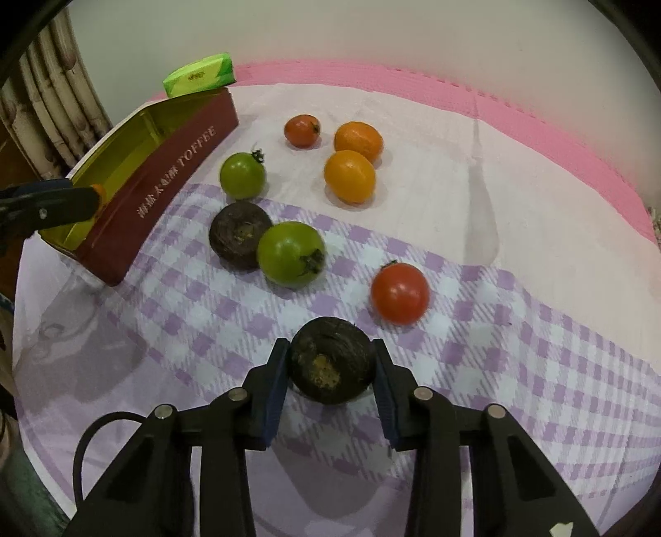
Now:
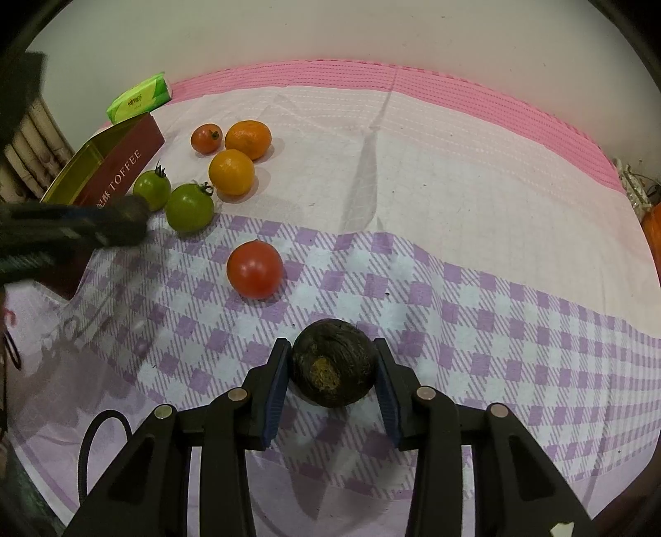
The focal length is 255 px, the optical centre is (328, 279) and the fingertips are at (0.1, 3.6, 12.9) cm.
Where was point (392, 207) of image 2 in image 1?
[507, 244]
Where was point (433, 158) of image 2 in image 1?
[526, 197]
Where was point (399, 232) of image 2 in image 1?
[514, 271]
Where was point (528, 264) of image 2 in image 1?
[591, 307]
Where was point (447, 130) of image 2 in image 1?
[532, 170]
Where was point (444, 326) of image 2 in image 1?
[539, 360]
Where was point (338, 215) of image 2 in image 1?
[461, 244]
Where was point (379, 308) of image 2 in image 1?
[507, 336]
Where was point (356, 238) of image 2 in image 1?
[483, 271]
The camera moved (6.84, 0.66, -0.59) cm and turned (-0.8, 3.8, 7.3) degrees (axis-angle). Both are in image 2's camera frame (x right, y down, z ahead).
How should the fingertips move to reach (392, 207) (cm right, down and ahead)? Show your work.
Match in image 1: (507, 244)
Lens distortion: too large to triangulate
Depth ≈ 15.7 cm
Right of the camera ≈ 4.2 cm
Down from the camera ≈ -4.7 cm
Offset = (right, down, depth) - fingertips = (4.2, -4.7, 15.7) - (0.1, 3.6, 12.9) = (4.1, -8.3, 2.8) cm
Between the fingers? no
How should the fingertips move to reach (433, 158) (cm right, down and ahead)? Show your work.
Match in image 1: (526, 197)
Lens distortion: too large to triangulate
Depth ≈ 19.1 cm
Right of the camera ≈ 9.1 cm
Down from the camera ≈ -10.6 cm
Offset = (right, down, depth) - fingertips = (9.1, -10.6, 19.1) - (0.1, 3.6, 12.9) = (9.0, -14.2, 6.2) cm
Between the fingers? no
